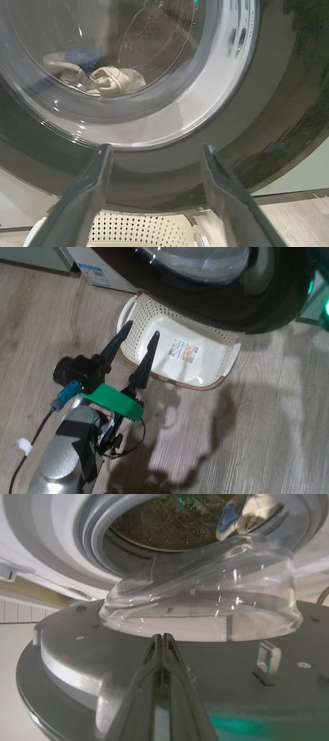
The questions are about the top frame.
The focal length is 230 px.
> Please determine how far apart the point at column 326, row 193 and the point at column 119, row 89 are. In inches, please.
Roughly 33.2 in.
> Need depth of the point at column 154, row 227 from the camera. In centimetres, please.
Its depth is about 51.2 cm.
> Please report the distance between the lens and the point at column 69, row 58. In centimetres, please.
Depth: 39.5 cm.
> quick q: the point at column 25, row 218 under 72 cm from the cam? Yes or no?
Yes.
